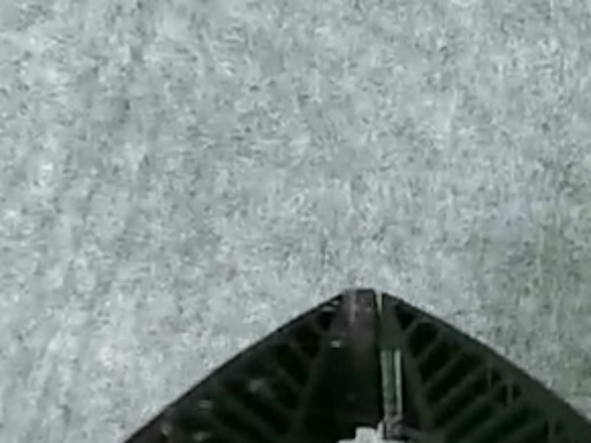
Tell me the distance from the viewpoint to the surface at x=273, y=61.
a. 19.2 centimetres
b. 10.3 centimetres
a.
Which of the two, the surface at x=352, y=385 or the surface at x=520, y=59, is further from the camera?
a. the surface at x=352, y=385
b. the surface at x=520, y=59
b.
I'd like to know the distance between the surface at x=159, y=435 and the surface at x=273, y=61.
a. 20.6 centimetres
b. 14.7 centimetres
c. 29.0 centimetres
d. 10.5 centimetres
d.
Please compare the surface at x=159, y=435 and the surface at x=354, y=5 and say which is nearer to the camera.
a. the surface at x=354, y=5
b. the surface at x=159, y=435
b.
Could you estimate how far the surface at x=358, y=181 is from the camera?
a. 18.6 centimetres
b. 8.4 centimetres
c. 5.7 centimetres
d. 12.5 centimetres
a.
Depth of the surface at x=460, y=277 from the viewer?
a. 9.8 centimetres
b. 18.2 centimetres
b.
